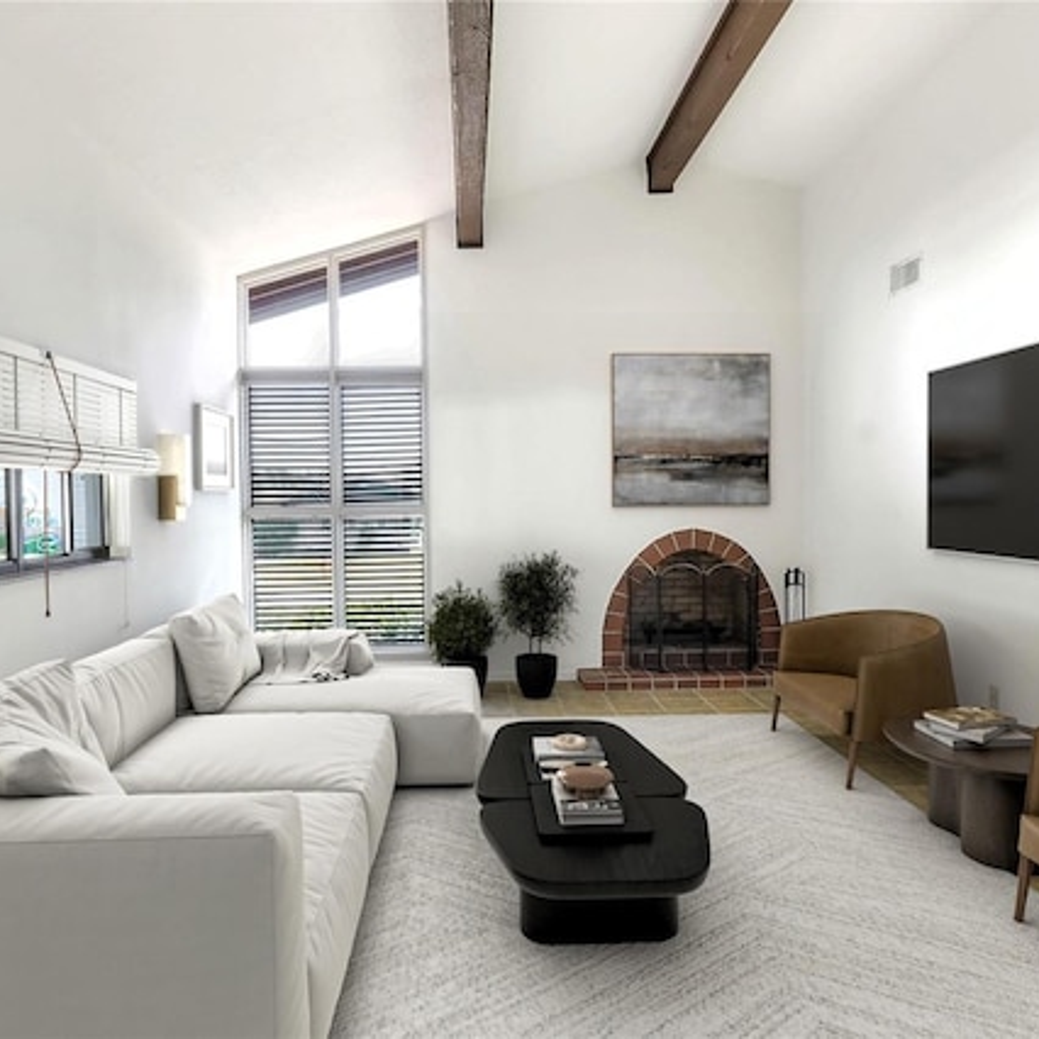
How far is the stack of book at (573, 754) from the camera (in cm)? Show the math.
Edge pixels: (532, 757), (601, 746)
Actual size ≈ 26.7 cm
Size in pixels = √((601 - 532)² + (757 - 746)²) = 70 px
Focal length ≈ 840 px
Distance from the camera = focal length × actual size / size in pixels = 840 × 26.7 / 70 = 320.4 cm
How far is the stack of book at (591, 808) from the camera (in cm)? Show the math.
Edge pixels: (552, 800), (620, 800)
Actual size ≈ 21.1 cm
Size in pixels = 620 - 552 = 68 px
Distance from the camera = focal length × actual size / size in pixels = 840 × 21.1 / 68 = 260.6 cm
